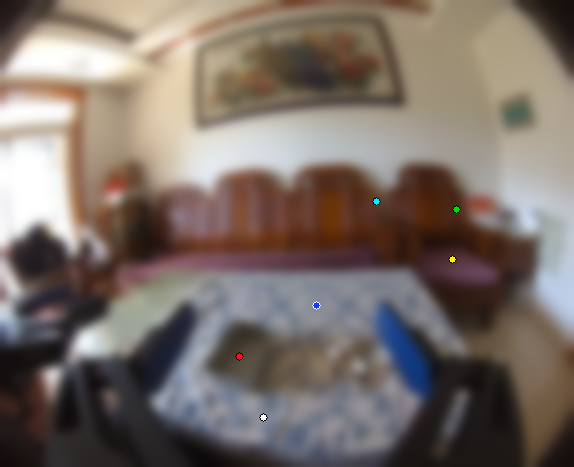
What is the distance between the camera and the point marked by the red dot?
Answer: 1.7 feet.
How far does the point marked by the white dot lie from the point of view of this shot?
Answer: 1.1 feet.
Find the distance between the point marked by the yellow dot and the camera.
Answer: 3.7 feet.
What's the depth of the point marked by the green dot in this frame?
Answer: 4.5 feet.
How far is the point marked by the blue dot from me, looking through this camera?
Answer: 2.4 feet.
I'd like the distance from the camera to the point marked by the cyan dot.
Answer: 5.2 feet.
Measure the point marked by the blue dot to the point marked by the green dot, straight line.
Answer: 4.8 feet.
